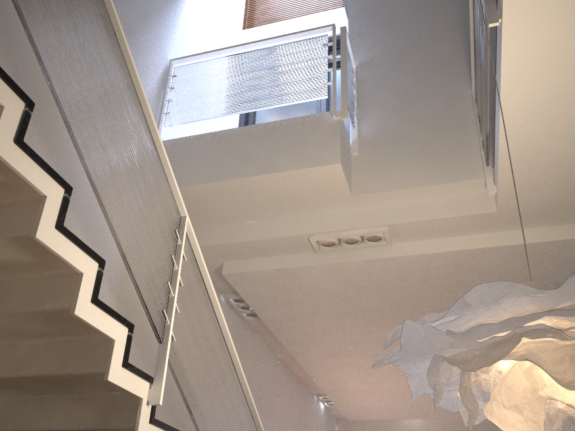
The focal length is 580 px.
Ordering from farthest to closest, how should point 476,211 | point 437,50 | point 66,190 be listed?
point 437,50, point 476,211, point 66,190

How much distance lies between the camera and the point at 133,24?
4846mm

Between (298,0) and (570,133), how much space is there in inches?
193

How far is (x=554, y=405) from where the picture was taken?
6.86 ft

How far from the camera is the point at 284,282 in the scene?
530 centimetres

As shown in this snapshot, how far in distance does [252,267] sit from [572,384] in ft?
12.1

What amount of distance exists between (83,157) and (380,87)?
342 centimetres

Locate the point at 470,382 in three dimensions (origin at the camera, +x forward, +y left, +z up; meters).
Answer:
(1.89, -0.60, -0.55)

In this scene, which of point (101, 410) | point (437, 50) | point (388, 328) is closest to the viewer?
point (101, 410)

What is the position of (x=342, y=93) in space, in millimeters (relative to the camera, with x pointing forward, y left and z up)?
(4626, -427, 952)

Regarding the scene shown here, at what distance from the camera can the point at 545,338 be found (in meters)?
1.88

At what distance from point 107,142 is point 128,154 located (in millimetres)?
165

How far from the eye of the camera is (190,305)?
9.89 feet

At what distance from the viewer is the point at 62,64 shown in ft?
7.30

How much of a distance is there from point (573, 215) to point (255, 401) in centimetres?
386

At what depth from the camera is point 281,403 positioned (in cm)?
737

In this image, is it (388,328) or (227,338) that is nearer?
(227,338)

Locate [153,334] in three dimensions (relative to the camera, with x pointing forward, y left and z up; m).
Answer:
(4.48, 1.05, -0.93)

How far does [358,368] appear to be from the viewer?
24.2ft

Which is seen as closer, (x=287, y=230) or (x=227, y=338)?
(x=227, y=338)

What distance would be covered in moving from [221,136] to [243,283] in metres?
1.40

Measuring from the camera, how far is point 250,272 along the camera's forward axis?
203 inches
